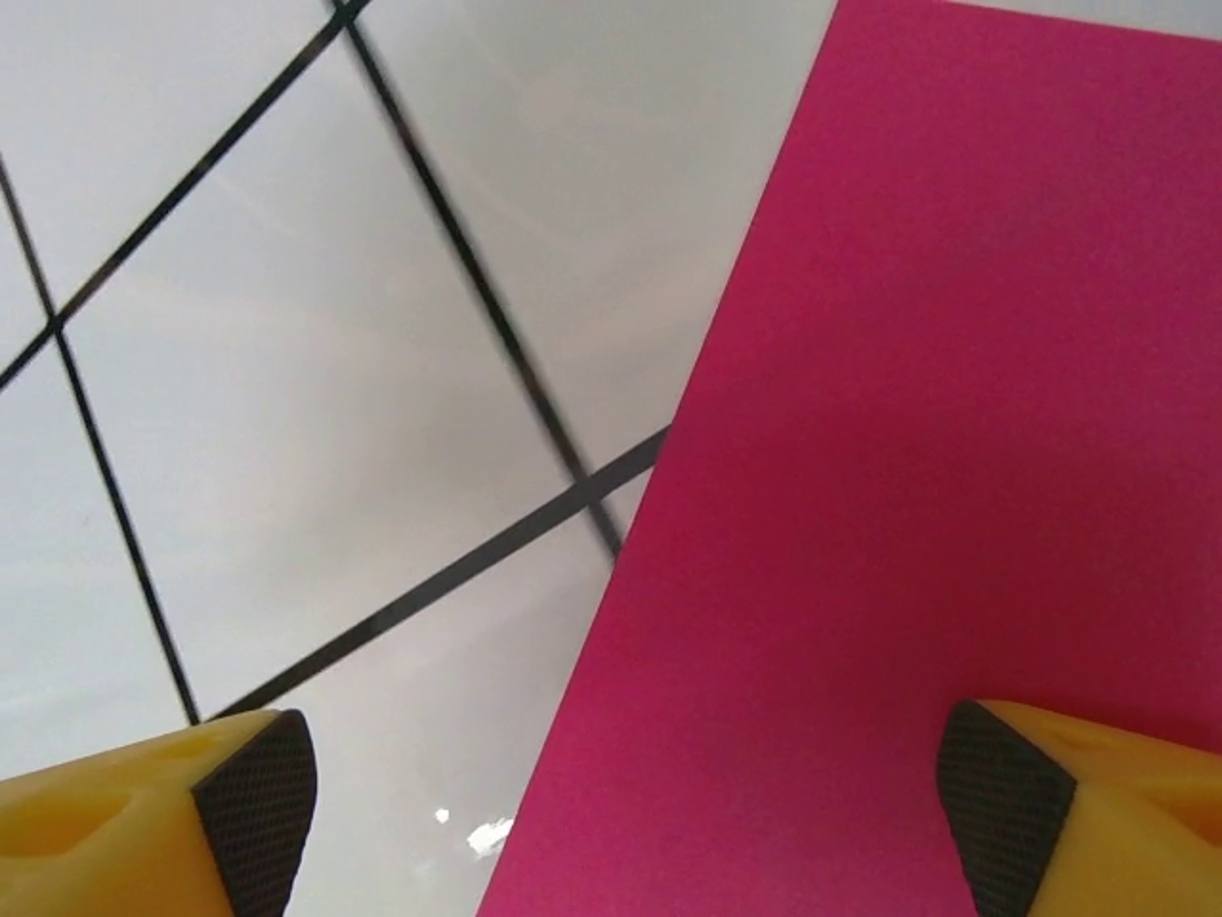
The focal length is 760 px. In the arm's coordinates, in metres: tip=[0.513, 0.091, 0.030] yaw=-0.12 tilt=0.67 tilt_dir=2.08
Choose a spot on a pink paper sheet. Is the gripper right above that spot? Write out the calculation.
Pink paper sheet: at (936, 488)
Spot straight below the gripper: (679, 709)
Offset right in the picture ≈ 0.035 m
Offset up in the picture ≈ 0.031 m
Picture right, in the arm's axes = (cos(yaw), sin(yaw)) = (cos(-0.12), sin(-0.12)) = (0.993, -0.120)
Picture up, in the arm's axes = (-sin(yaw), cos(yaw)) = (0.120, 0.993)
Move = offset right × picture right + offset up × picture up = 0.035 × (0.993, -0.120) + 0.031 × (0.120, 0.993) = (0.038, 0.027) m
Goal = tip + move = (0.513, 0.091) + (0.038, 0.027) = (0.551, 0.118) m
Distance to move = √(0.038² + 0.027²) = 0.047 m
Lined up (within 0.02 m)? 0.047 ≥ 0.02, so no
